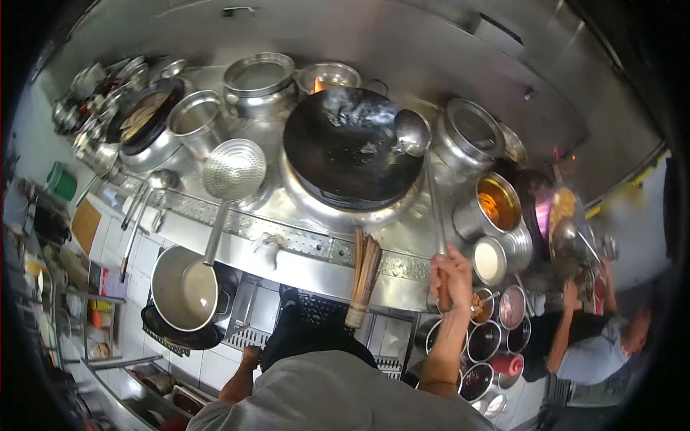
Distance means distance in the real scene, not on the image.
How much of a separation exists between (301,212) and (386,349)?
3.564 feet

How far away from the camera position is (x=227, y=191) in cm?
68.7

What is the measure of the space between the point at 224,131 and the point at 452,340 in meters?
1.024

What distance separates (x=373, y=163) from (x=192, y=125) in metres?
0.698

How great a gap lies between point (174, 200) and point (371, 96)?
0.838 metres

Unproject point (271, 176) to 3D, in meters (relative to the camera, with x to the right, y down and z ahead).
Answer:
(-0.254, -0.113, 0.763)

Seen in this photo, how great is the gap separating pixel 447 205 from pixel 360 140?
431 millimetres

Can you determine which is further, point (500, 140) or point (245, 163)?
point (500, 140)

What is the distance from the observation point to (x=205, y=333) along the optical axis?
29.67 inches

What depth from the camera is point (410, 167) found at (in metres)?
0.736

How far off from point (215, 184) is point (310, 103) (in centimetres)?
43.1

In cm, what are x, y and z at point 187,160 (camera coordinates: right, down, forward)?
(-63.3, -19.5, 73.4)

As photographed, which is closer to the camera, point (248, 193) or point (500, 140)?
point (248, 193)

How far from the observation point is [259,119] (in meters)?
0.845

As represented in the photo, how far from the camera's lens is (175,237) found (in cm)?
58.4

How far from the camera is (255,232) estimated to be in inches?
27.05

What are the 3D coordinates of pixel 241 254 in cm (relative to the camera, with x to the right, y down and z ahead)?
(-29.5, 13.7, 59.6)

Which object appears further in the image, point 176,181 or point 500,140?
point 500,140

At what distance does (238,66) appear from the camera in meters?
0.730

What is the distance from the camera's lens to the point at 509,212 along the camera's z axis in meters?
0.634

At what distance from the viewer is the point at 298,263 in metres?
0.630
